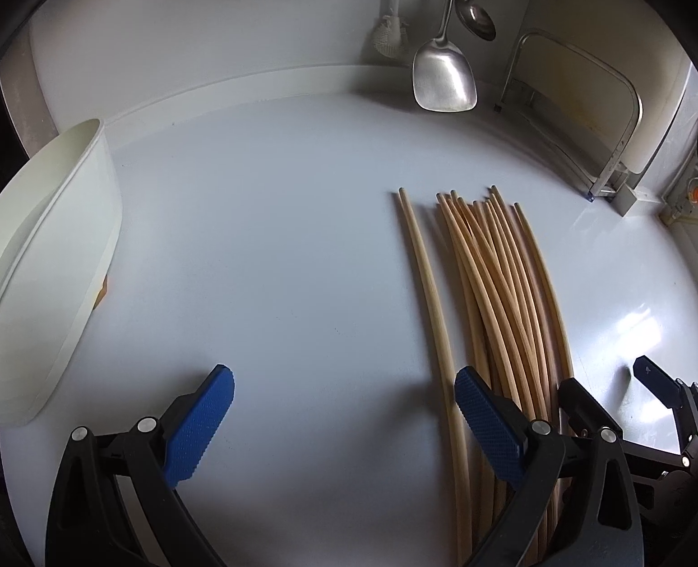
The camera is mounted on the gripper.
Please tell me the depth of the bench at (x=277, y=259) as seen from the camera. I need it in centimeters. Its depth is about 15.2cm.
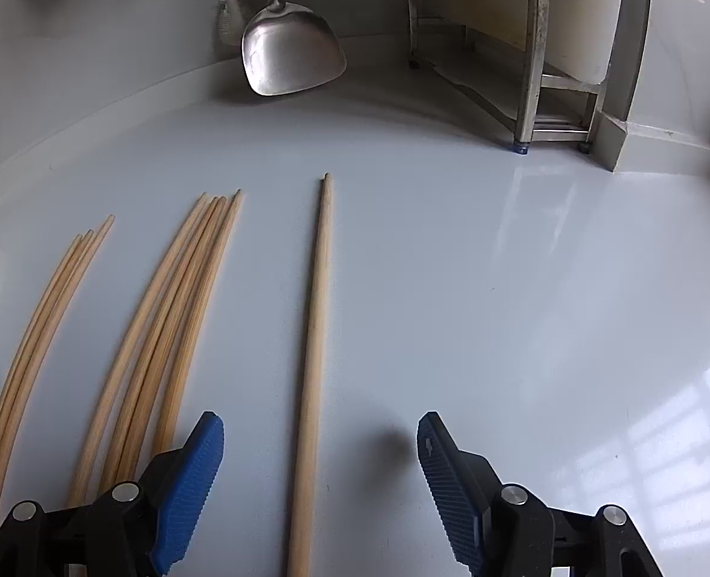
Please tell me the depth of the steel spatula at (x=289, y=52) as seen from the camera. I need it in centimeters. Its depth is about 28.9cm.
